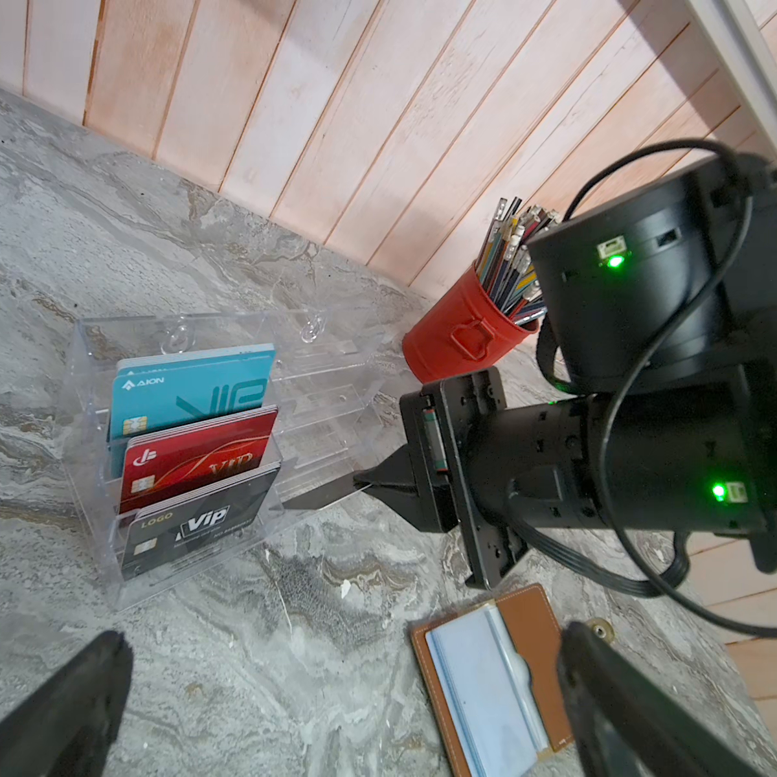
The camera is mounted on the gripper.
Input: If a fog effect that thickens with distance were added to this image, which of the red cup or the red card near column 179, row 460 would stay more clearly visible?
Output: the red card
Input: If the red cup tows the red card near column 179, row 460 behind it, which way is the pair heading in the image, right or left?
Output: right
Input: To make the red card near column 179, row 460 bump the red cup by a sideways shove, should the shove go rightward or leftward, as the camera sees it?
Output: rightward
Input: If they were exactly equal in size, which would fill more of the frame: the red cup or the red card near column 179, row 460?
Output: the red card
